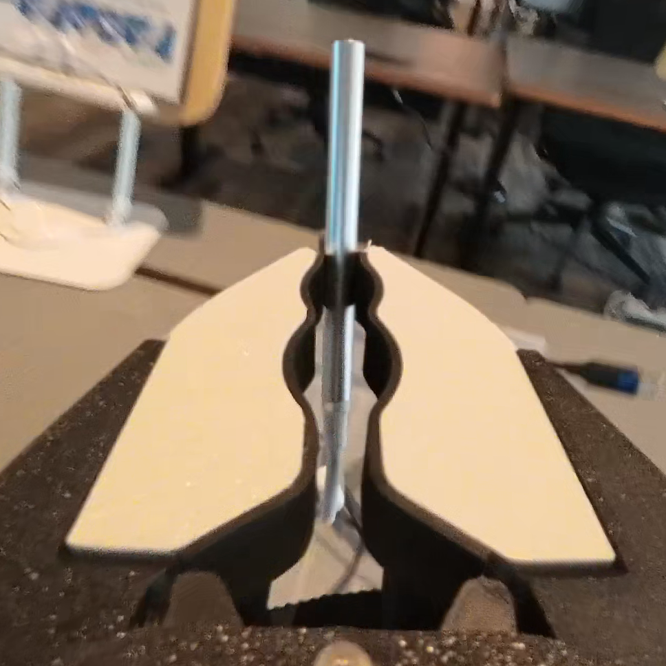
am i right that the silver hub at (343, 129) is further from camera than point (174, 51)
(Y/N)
N

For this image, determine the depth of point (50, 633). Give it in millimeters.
59 millimetres

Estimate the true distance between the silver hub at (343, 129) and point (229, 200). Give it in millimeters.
2237 millimetres

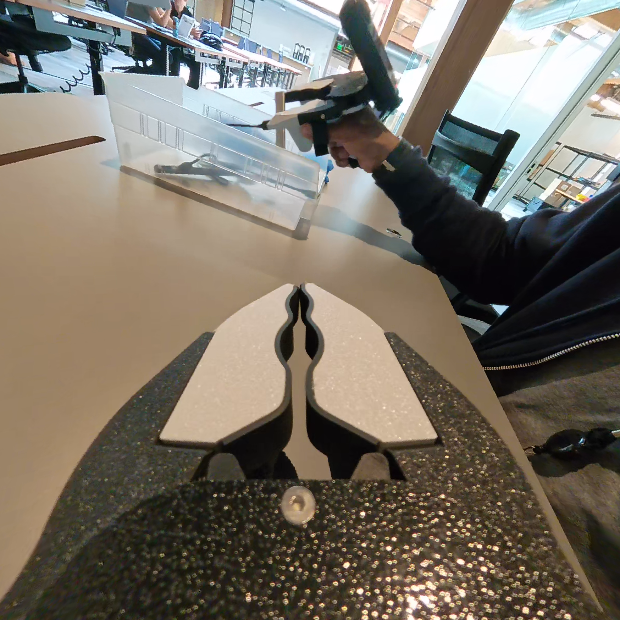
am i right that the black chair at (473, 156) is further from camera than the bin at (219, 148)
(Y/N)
Y

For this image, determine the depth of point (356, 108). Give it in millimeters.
399 millimetres

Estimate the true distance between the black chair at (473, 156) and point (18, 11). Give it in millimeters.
2424 millimetres

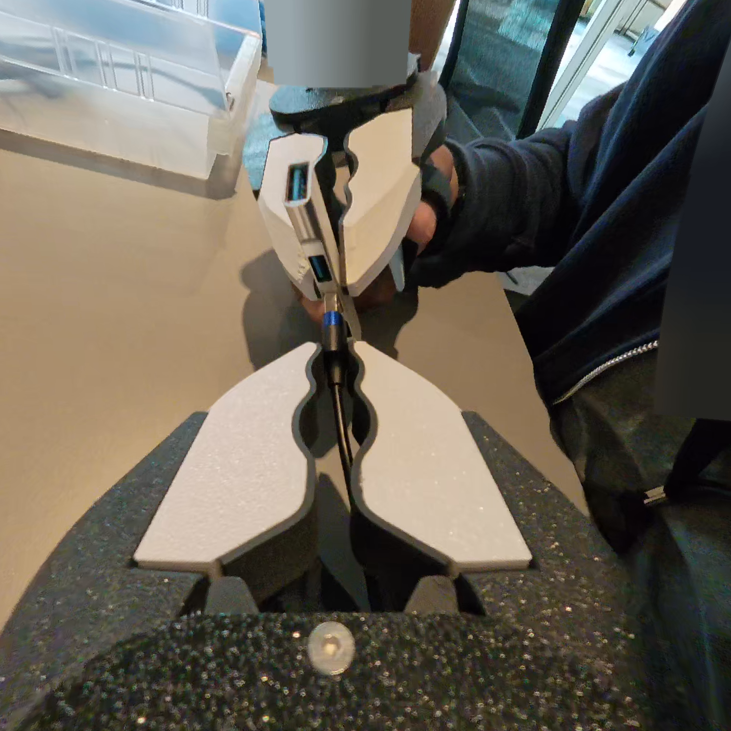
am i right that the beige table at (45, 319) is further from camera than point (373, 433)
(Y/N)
Y

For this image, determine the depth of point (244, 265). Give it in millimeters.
272 millimetres

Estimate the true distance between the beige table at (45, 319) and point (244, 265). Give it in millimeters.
122 millimetres

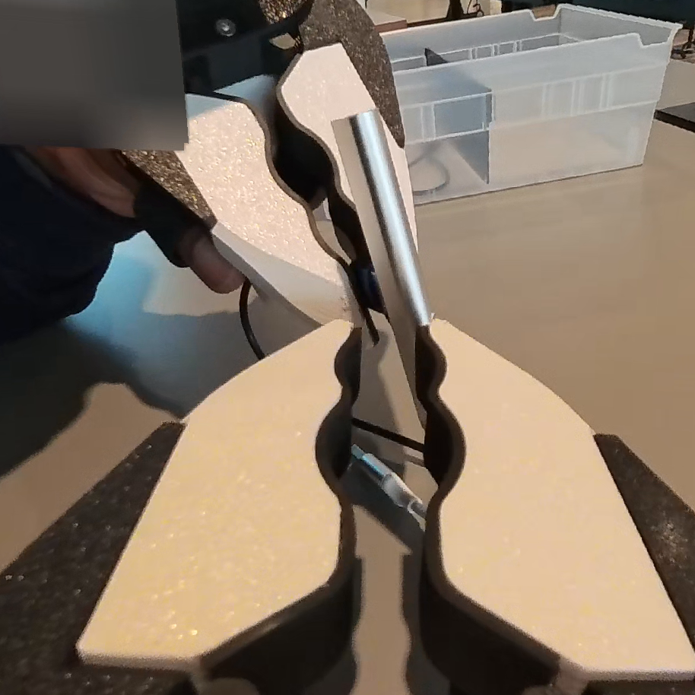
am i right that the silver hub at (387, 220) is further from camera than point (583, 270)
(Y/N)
N

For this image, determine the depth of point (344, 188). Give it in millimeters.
185 millimetres

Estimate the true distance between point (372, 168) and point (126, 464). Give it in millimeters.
86 millimetres

